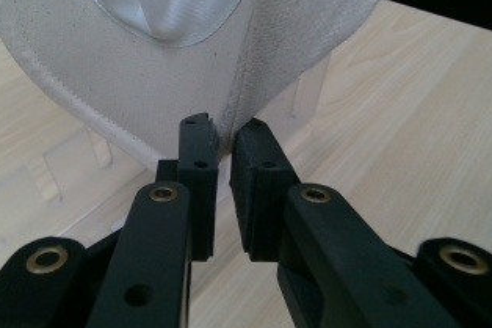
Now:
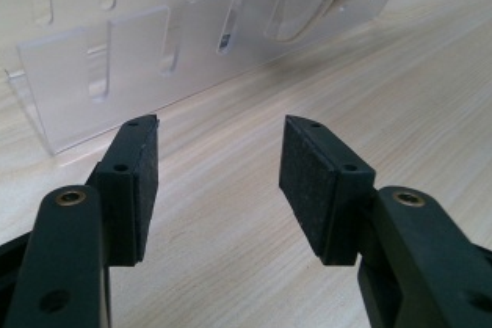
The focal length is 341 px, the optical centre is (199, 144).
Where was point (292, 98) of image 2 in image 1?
[220, 274]
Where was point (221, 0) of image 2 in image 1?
hidden
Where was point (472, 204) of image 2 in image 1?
out of view
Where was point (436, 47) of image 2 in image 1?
[386, 138]
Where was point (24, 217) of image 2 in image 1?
out of view
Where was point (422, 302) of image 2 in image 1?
on the gripper
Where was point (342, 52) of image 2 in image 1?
hidden
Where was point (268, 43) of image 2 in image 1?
hidden
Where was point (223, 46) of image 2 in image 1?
hidden
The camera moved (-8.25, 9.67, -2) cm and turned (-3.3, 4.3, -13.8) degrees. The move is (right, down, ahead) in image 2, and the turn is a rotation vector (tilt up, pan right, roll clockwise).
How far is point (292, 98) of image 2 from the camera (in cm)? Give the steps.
Same point in image 1: (220, 274)
Lens distortion: small
Without the rotation = (220, 274) rotated by (3.3, -4.3, 13.8) degrees = (166, 251)
Parallax in y = 251 − 98 = 153 px
Pixels from centre = 251 − 144 = 107 px
Depth = (focal length × move down − pixels from centre × move ahead) ÷ parallax = (341 × 9.67 − 107 × (-2)) ÷ 153 = (3297.47 − (-214)) ÷ 153 = 3511.47 ÷ 153 = 23.0 cm
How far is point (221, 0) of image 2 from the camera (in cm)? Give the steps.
Same point in image 1: hidden, so can't triangulate
Depth by eye ≈ 16.6 cm
